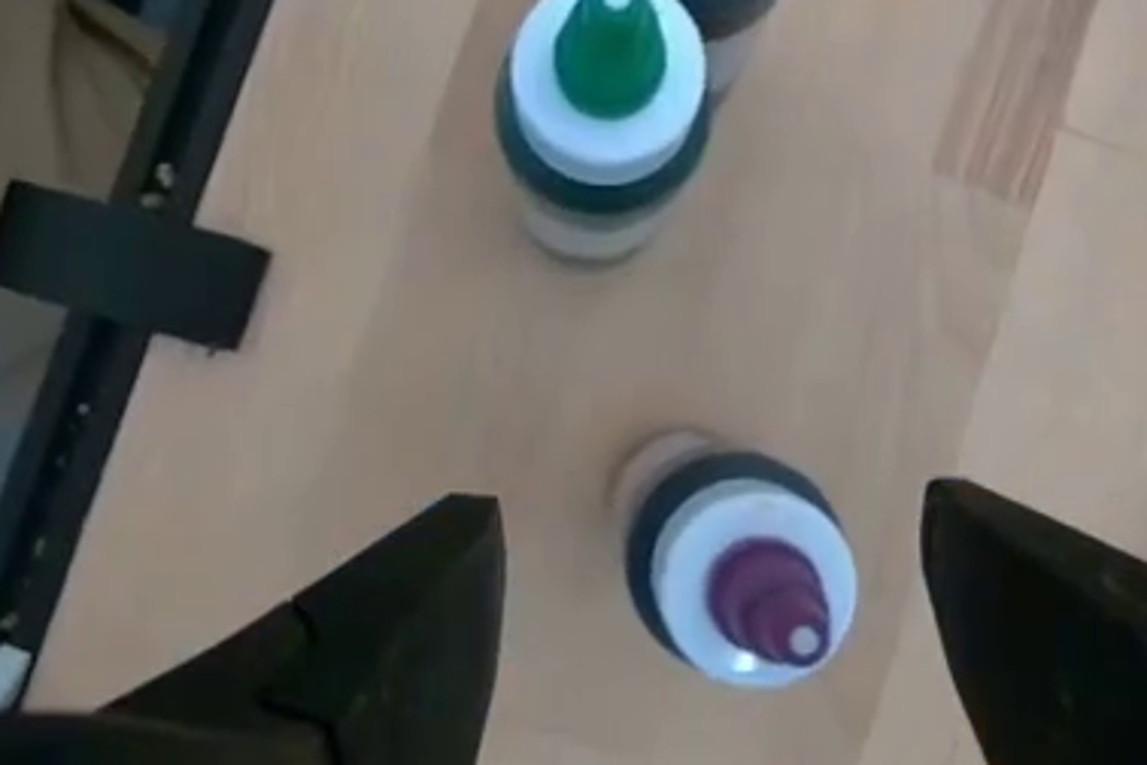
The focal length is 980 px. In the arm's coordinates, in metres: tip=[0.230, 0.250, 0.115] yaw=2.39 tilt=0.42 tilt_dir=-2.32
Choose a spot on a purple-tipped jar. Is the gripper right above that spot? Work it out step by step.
Purple-tipped jar: pixel (744, 569)
Spot straight below the gripper: (702, 497)
Offset right in the image ≈ 0.005 m
Offset up in the image ≈ -0.009 m
Image right, in the arm's axes = (cos(yaw), sin(yaw)) = (cos(2.39), sin(2.39)) = (-0.731, 0.683)
Image up, in the arm's axes = (-sin(yaw), cos(yaw)) = (-0.683, -0.731)
Move = offset right × image right + offset up × image up = 0.005 × (-0.731, 0.683) + (-0.009) × (-0.683, -0.731) = (0.002, 0.010) m
New position = tip + move = (0.230, 0.250) + (0.002, 0.010) = (0.232, 0.260) m
Length of the move = √(0.002² + 0.010²) = 0.010 m
Lined up (within 0.02 m)? 0.010 < 0.02, so yes
